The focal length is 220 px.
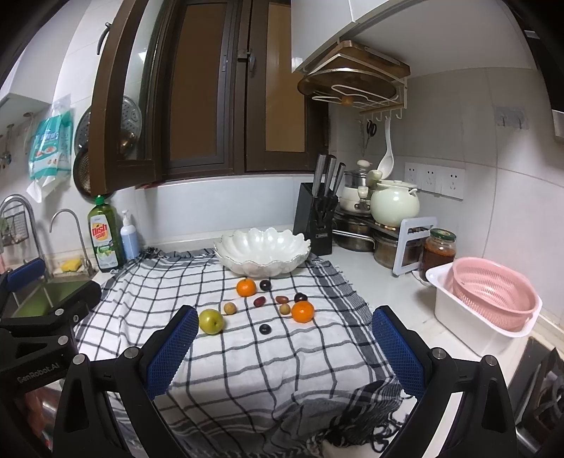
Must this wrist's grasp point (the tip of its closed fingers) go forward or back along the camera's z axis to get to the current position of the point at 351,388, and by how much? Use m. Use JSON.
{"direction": "forward", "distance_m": 0.121}

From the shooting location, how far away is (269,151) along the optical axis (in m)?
0.80

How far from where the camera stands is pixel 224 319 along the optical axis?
410mm

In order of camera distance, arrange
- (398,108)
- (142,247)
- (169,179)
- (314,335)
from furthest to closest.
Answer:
(169,179) > (142,247) > (398,108) > (314,335)

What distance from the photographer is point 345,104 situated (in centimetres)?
56.5

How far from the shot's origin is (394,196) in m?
0.54

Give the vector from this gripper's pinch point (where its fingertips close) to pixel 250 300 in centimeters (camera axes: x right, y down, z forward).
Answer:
(-8.0, 9.5, 34.5)

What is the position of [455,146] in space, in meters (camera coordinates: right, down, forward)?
(0.511, -0.289, 0.457)

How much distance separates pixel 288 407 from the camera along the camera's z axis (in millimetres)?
245

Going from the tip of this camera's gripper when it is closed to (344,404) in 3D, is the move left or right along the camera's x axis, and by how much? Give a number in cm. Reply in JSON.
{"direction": "right", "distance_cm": 7.6}

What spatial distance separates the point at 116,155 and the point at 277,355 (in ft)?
1.86

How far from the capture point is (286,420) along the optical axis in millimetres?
245

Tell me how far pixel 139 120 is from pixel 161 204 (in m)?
0.31

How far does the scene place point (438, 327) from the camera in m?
0.35

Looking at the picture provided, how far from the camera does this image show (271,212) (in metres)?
0.82

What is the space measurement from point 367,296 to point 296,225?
0.38 meters

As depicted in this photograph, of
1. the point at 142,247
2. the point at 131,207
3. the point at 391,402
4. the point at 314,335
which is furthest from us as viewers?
the point at 142,247

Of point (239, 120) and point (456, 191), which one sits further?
point (239, 120)

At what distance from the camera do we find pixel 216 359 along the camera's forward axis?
0.31 meters

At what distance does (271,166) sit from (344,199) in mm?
312

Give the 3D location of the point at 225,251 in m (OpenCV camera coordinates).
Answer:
(-0.187, 0.027, 0.662)

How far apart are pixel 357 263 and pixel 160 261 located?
2.114 ft

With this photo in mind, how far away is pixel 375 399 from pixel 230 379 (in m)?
0.21

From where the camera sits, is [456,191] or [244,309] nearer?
[244,309]

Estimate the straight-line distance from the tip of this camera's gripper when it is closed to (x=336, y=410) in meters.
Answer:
0.21

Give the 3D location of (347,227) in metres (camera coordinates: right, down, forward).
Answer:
(0.218, -0.054, 0.740)
